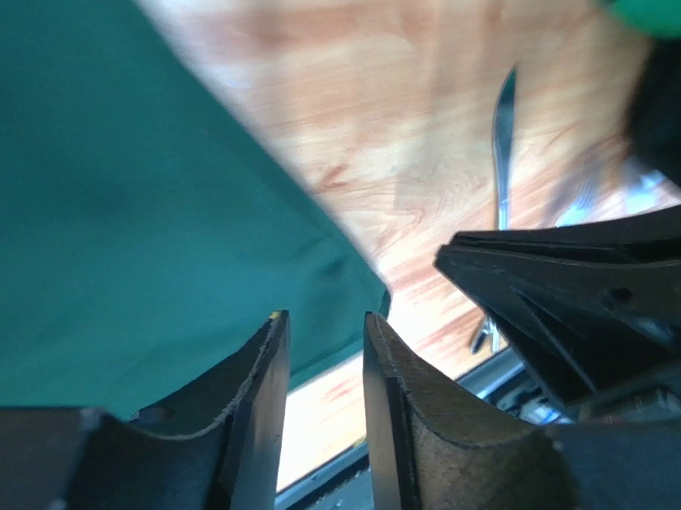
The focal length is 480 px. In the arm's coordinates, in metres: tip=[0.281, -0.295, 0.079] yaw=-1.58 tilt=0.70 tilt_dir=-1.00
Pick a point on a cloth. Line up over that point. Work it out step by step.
Cloth: at (86, 234)
Where the gripper would land: (231, 239)
Offset right in the picture: about -0.052 m
Offset up in the picture: about 0.018 m
Picture right, in the arm's axes = (cos(yaw), sin(yaw)) = (cos(-1.58), sin(-1.58)) = (-0.009, -1.000)
Picture up, in the arm's axes = (-sin(yaw), cos(yaw)) = (1.000, -0.009)
Move = offset right * picture right + offset up * picture up = -0.052 * (-0.009, -1.000) + 0.018 * (1.000, -0.009) = (0.018, 0.052) m
Goal = tip + move = (0.281, -0.295) + (0.018, 0.052) = (0.299, -0.243) m
Length of the move = sqrt(0.018^2 + 0.052^2) = 0.055 m
Lined up before the move (within 0.02 m)? 0.055 >= 0.02, so no
